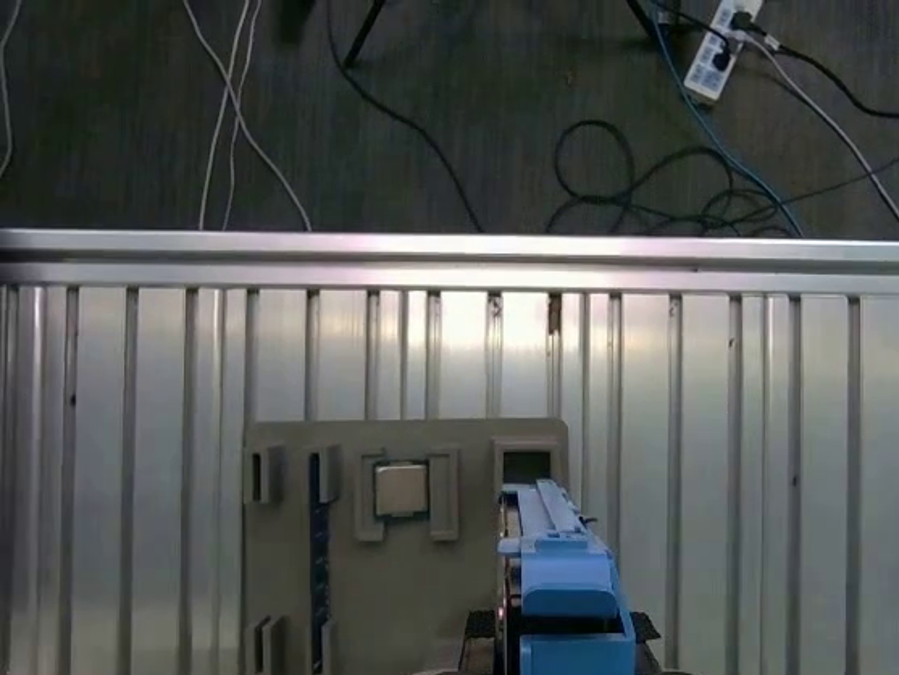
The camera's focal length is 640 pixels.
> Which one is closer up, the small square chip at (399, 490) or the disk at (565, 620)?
The disk.
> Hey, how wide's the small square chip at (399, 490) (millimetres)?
33 mm.
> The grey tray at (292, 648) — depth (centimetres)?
40.5 cm.
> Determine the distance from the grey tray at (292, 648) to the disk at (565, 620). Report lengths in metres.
0.339 m.
